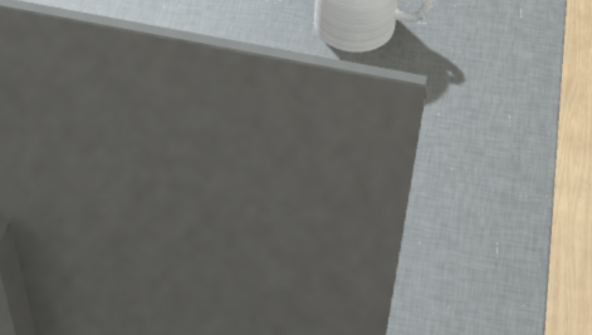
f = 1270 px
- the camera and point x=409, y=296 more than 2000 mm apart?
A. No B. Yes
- A
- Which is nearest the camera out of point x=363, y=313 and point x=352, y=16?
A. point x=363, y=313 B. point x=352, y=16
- A
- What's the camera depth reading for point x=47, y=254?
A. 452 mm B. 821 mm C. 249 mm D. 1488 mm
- B
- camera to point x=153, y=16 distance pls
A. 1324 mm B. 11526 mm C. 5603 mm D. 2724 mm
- A
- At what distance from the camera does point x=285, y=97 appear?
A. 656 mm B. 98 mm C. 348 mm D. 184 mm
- A
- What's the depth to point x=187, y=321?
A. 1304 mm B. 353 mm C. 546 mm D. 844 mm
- D
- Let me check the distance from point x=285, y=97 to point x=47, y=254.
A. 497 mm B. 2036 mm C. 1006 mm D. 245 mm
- D
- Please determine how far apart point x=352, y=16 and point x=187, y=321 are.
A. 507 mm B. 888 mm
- A
